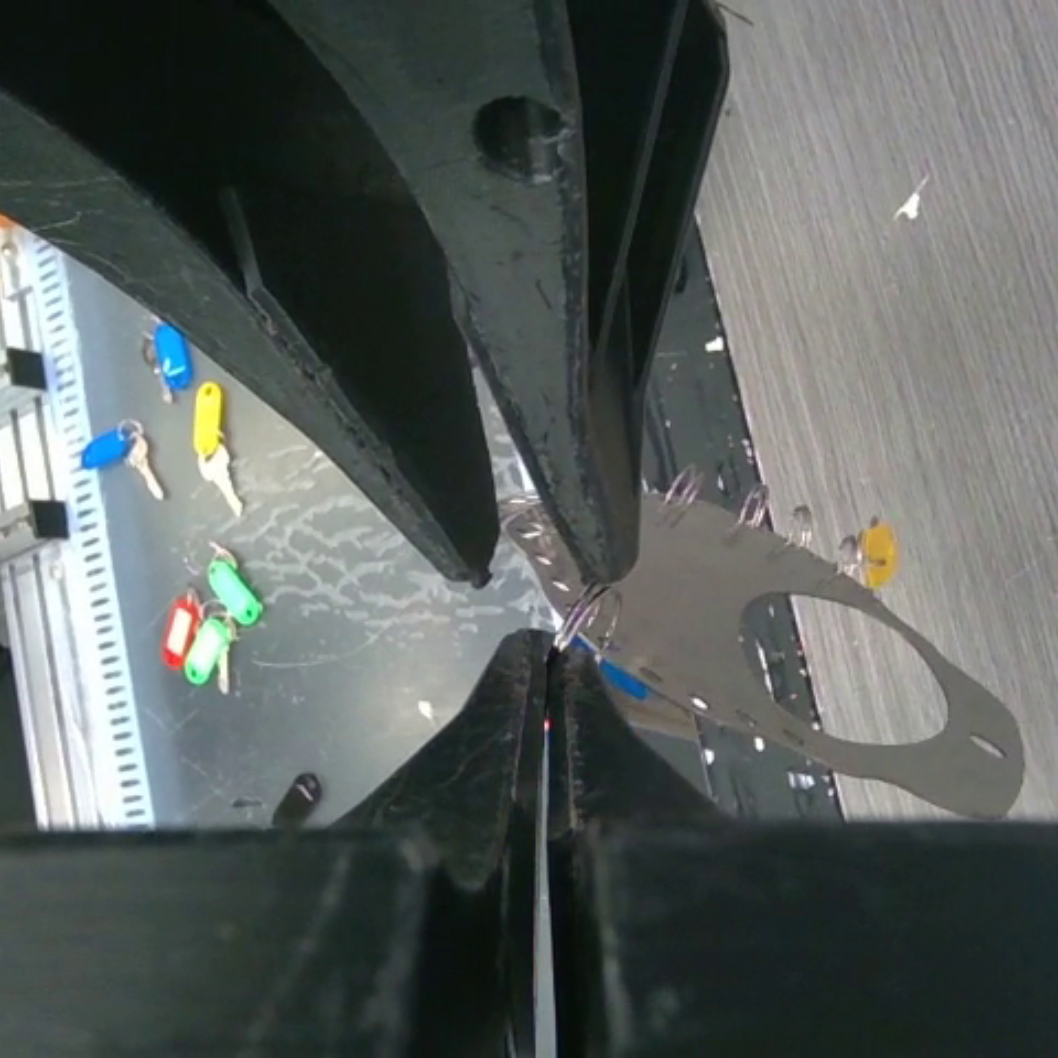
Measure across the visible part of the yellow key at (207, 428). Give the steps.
Real size ≈ 5.1 cm
Edges: (207, 382), (207, 459)
Apparent size = 459 - 382 = 77 px
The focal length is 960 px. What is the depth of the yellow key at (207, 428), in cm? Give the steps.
Distance from the camera = focal length × real size / apparent size = 960 × 5.1 / 77 = 63.6 cm
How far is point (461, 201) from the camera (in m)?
0.09
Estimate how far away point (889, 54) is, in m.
0.44
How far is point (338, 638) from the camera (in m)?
0.58
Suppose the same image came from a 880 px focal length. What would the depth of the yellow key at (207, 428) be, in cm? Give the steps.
Distance from the camera = focal length × real size / apparent size = 880 × 5.1 / 77 = 58.3 cm
